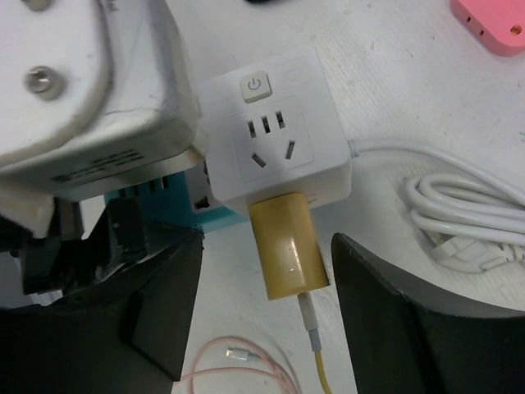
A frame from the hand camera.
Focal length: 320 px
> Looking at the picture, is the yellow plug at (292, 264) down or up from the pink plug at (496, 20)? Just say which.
Down.
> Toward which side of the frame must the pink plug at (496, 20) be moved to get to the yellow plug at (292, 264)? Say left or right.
Left.
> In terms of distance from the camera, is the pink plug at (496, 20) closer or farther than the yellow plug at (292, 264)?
Farther.
